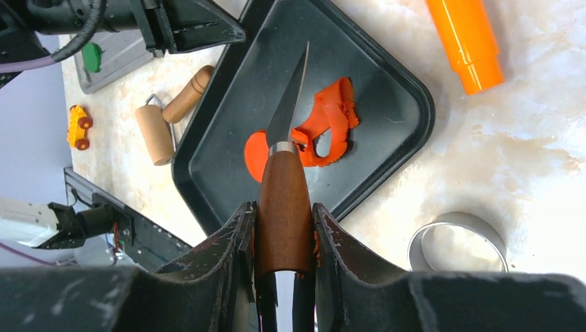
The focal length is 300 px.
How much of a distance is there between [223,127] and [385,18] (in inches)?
9.69

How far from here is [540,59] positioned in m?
0.207

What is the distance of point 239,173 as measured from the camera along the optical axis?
410mm

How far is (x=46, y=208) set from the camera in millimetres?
555

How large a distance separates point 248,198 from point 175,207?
19.1 centimetres

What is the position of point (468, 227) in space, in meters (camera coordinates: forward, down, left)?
(0.221, 0.044, -0.131)

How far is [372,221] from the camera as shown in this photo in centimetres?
30.3

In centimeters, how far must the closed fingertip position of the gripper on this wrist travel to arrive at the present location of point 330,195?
18.4

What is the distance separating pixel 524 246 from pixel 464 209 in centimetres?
4.9

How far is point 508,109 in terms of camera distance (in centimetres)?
22.2

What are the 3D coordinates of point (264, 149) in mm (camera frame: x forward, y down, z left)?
(368, -23, 36)

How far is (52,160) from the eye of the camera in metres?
0.827

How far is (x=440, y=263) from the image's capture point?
26.8 cm

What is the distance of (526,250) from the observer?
22.8 centimetres

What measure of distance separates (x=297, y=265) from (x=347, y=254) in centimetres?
3.2

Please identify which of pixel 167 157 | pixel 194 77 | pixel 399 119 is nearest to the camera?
pixel 399 119

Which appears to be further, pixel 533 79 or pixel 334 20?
pixel 334 20

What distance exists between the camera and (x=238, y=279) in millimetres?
75

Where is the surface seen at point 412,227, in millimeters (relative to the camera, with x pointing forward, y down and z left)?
(279, 55, -112)

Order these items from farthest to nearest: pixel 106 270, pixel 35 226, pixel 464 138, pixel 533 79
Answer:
pixel 35 226, pixel 464 138, pixel 533 79, pixel 106 270

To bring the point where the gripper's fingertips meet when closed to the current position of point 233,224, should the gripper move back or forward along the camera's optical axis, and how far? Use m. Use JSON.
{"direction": "back", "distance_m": 0.039}

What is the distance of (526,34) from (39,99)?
1.001 metres

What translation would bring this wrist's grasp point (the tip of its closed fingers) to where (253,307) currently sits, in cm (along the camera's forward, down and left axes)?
(-4.4, 2.9, 1.0)

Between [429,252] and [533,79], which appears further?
[429,252]

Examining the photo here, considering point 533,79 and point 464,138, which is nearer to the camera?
point 533,79

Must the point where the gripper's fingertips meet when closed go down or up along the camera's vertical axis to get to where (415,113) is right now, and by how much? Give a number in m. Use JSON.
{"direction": "up", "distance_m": 0.069}

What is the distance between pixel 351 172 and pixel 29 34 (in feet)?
1.085
